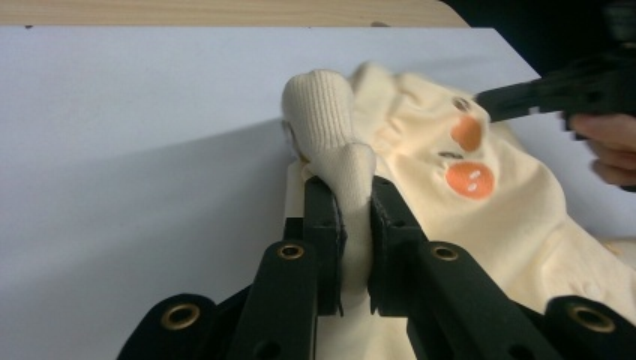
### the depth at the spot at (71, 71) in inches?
6.8

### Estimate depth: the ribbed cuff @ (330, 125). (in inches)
4.0

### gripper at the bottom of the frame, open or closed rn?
It's closed, pinching a bit of the fabric.

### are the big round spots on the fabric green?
No, the big round spots are orange.

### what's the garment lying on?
a pale, flat tabletop

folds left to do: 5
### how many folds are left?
There are 5 folds left to do.

